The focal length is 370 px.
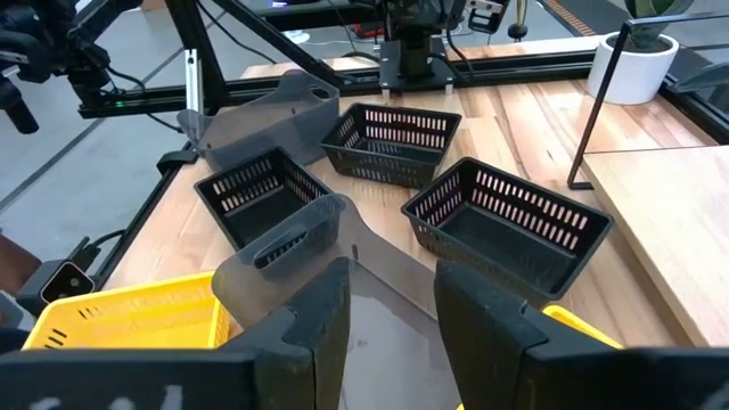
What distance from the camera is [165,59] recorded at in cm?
337.0

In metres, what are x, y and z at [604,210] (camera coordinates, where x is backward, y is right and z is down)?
(-0.398, 0.265, 0.002)

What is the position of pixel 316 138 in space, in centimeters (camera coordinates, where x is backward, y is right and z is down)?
(-49.4, -6.0, -9.3)

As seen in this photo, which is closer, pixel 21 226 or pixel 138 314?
pixel 138 314

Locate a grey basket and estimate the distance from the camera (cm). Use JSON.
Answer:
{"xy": [371, 253], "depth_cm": 35.9}

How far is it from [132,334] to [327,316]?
355 mm

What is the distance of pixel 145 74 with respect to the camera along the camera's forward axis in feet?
10.309

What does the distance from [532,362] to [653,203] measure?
1.222 ft

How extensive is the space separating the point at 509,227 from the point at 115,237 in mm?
468

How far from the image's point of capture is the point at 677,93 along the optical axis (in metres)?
0.521

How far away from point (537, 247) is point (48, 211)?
7.855 ft

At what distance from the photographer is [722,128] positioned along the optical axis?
0.462 m

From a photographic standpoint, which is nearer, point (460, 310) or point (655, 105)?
point (460, 310)

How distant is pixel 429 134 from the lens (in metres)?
0.496

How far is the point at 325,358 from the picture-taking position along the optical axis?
65 millimetres

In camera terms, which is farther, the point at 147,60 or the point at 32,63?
the point at 147,60

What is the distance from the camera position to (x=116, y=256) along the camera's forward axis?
16.84 inches

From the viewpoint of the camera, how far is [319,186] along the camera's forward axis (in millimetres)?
395
